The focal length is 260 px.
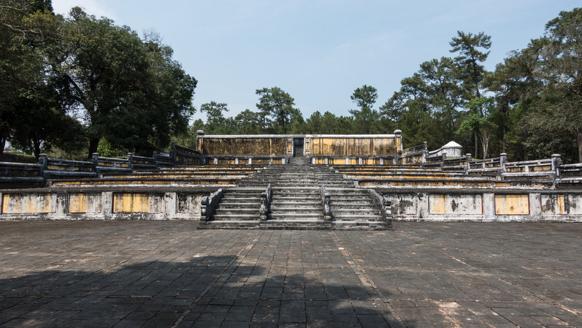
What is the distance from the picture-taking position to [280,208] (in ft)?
32.6

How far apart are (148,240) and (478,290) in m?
7.21

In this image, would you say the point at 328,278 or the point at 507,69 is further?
the point at 507,69

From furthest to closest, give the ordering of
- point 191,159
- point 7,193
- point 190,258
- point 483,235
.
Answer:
1. point 191,159
2. point 7,193
3. point 483,235
4. point 190,258

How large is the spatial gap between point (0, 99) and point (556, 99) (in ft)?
159

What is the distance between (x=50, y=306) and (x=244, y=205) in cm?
683

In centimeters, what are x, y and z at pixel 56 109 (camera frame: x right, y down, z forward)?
(-2157, -504, 2439)

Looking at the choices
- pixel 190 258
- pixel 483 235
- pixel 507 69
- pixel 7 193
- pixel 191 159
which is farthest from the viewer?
pixel 507 69

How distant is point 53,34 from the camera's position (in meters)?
16.8

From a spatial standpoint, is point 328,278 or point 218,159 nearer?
point 328,278

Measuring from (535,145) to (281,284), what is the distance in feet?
126

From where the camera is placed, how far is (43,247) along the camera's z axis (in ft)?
20.4

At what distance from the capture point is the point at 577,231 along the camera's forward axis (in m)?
8.40

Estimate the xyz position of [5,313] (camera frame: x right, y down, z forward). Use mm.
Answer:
(-3367, 1764, 3125)

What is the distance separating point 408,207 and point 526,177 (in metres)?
12.2

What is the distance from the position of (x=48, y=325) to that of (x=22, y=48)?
21906 millimetres

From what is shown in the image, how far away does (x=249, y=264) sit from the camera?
5.04 meters

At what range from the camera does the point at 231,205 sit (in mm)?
10039

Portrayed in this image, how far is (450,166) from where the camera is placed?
821 inches

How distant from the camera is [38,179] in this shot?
49.8 feet

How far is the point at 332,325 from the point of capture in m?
2.91

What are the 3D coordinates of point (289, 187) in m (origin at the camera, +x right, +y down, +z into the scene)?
(-0.07, 1.08, 12.26)
